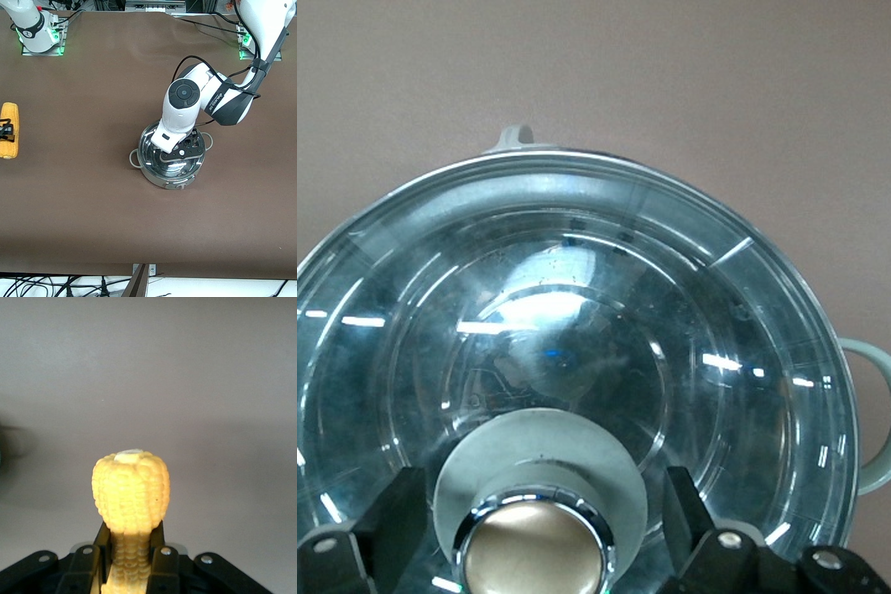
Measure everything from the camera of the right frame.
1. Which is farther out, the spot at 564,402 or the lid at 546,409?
My answer is the spot at 564,402.
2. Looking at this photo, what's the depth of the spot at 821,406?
19 cm, roughly.
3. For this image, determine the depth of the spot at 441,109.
About 30 cm.
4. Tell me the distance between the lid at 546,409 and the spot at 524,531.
It's about 4 cm.
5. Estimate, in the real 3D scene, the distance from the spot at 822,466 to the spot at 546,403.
It comes to 11 cm.
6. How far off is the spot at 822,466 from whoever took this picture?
19 cm or so.
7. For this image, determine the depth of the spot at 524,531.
The depth is 12 cm.
